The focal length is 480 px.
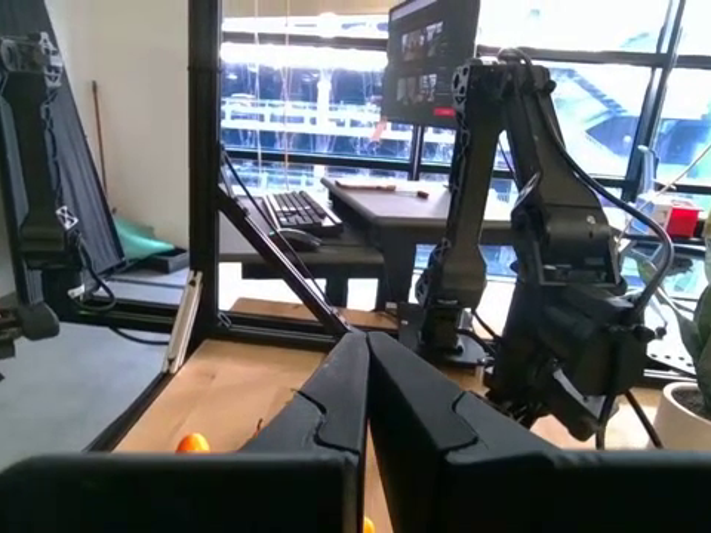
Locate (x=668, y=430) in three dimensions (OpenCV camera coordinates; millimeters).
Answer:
(335, 176, 529)

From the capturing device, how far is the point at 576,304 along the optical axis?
1.278 feet

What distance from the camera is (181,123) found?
10.689 ft

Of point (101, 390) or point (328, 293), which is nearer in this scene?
point (328, 293)

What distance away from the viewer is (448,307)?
27.74 inches

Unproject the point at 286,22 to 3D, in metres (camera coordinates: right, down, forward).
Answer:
(-0.492, -1.726, 3.339)

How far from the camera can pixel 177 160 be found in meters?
3.318

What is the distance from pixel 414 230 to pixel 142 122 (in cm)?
291.5

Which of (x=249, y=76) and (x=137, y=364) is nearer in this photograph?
(x=137, y=364)

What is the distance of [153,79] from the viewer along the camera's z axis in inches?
125.37

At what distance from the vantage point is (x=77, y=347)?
229.6 cm

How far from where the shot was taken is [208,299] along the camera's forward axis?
703 millimetres

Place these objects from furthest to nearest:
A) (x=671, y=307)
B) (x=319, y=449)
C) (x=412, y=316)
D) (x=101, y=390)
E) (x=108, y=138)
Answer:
(x=108, y=138) → (x=101, y=390) → (x=412, y=316) → (x=671, y=307) → (x=319, y=449)

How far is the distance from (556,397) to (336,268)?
0.607 meters

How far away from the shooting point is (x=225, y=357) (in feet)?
2.206

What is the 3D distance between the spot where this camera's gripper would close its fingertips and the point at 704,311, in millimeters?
493

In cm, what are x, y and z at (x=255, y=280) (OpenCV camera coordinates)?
(-20.8, 2.9, 97.9)

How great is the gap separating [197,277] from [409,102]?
0.823 m

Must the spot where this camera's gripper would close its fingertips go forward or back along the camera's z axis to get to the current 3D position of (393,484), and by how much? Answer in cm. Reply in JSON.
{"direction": "back", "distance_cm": 2.8}

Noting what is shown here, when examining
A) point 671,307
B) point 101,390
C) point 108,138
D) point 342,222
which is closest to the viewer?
point 671,307

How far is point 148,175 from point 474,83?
3.258 metres

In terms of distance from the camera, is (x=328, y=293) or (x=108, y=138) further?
(x=108, y=138)

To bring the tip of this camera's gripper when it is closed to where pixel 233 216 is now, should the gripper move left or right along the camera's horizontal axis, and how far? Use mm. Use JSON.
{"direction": "left", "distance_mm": 178}

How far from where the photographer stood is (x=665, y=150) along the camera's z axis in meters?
3.498

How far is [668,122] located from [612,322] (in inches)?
150.93

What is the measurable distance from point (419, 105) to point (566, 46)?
9.296ft

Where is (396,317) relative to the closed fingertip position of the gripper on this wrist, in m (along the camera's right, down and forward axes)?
(0.066, 0.071, 0.739)
